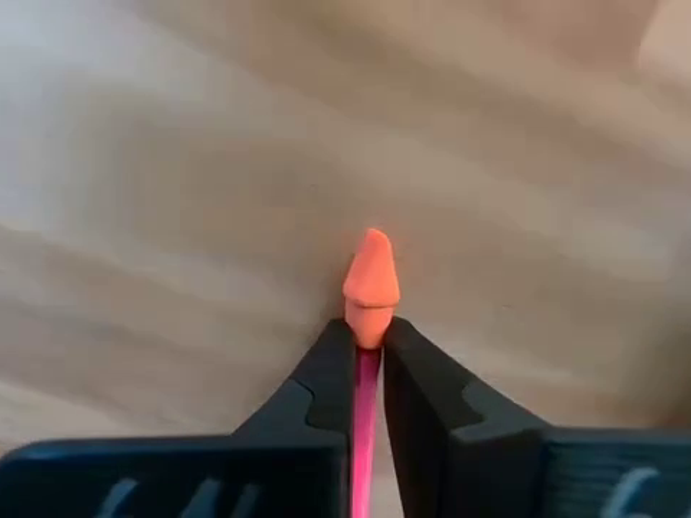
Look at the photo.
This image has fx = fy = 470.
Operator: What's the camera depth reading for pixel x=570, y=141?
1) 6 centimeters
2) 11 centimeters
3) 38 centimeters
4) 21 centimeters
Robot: 2
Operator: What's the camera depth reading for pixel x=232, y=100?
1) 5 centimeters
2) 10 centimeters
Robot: 2
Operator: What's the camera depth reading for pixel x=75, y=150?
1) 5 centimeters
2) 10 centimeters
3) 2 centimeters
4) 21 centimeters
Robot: 2
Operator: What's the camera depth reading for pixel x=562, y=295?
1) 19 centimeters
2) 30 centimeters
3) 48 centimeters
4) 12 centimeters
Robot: 4
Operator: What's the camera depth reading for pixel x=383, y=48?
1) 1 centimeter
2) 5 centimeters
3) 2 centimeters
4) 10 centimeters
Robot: 4
